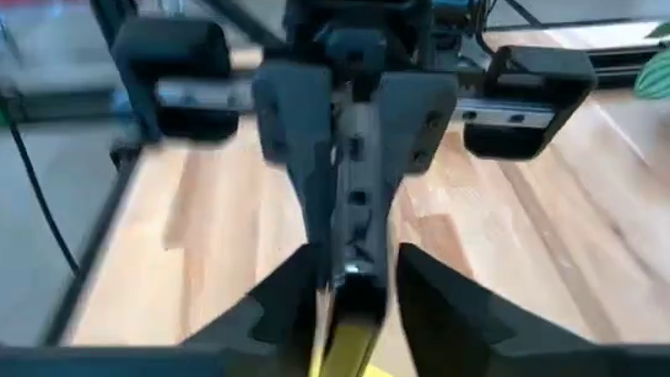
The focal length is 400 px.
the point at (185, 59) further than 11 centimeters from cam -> Yes.
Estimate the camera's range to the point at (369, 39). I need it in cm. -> Around 15.6 centimeters.
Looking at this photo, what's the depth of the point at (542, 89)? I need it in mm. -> Around 165 millimeters.
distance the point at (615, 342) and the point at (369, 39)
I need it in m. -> Around 0.277 meters.
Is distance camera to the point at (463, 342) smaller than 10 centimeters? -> Yes.
